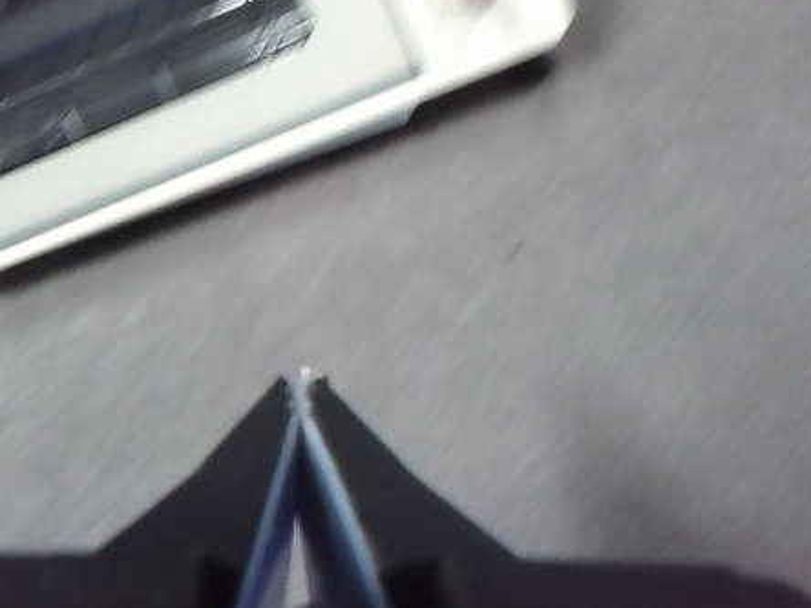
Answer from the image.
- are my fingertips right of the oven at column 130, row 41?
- yes
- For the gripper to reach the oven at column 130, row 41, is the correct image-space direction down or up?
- up
